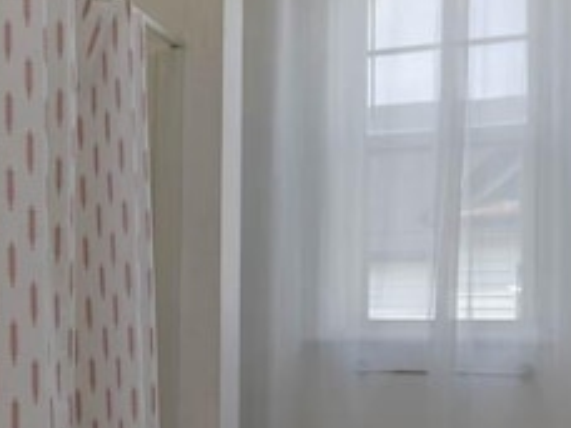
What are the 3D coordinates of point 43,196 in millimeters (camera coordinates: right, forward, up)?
(-386, 1103, 23)

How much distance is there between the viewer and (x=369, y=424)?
6.10ft

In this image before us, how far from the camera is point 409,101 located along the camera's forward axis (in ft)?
6.47

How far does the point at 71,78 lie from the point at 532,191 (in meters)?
1.15

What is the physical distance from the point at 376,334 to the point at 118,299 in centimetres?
78

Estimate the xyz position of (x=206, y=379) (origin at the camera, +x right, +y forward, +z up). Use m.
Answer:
(-0.19, 1.58, -0.39)

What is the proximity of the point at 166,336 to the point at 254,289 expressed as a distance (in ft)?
1.40

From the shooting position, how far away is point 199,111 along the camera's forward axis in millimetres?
1715

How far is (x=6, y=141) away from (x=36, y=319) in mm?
282

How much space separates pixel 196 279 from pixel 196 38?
58cm

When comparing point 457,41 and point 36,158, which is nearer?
point 36,158

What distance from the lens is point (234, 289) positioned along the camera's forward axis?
5.56 ft

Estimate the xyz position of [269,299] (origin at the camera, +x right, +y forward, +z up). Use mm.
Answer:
(-51, 1963, -249)

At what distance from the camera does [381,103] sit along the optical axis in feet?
6.53

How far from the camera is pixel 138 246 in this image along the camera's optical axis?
144cm

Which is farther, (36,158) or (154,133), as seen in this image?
(154,133)

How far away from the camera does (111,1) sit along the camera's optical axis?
59.5 inches

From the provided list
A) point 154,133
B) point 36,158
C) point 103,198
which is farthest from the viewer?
point 154,133

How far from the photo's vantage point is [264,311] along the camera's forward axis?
199 centimetres

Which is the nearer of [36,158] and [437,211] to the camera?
[36,158]

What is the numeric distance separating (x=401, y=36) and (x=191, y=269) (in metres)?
0.88

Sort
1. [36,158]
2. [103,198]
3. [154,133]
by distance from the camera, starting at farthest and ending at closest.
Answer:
[154,133], [103,198], [36,158]

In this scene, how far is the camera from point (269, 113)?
207 cm
